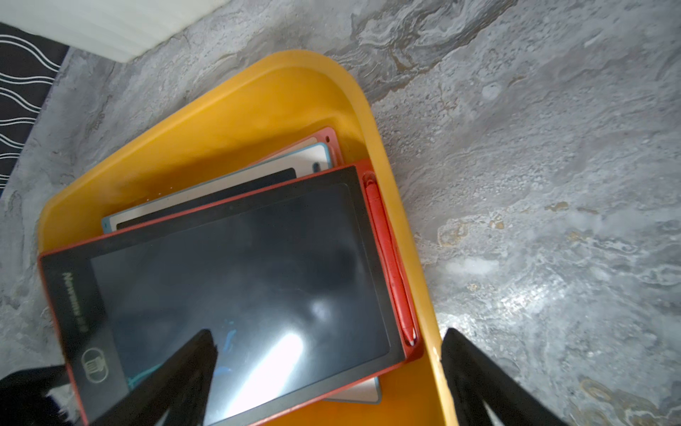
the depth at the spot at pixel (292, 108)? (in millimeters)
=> 173 mm
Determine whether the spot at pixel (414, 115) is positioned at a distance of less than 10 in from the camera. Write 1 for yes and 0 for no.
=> 1
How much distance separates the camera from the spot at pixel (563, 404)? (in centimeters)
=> 16.0 cm
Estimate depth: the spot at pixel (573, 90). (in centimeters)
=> 14.7 cm
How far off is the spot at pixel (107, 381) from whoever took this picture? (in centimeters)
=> 17.5 cm
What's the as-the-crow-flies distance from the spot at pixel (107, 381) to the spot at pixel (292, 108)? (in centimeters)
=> 23.0 cm
